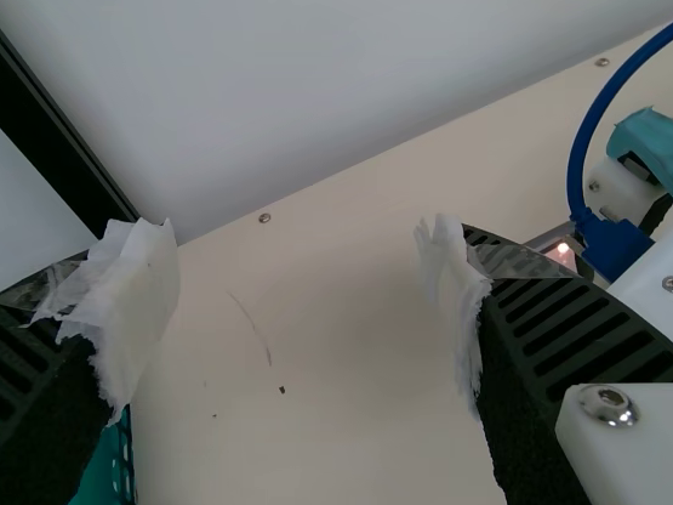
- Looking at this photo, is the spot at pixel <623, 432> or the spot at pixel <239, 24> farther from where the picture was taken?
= spot at pixel <239, 24>
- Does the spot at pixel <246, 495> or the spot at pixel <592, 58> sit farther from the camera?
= spot at pixel <592, 58>
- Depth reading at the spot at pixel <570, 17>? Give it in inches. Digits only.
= 23.0
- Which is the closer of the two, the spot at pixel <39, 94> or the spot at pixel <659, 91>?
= spot at pixel <39, 94>
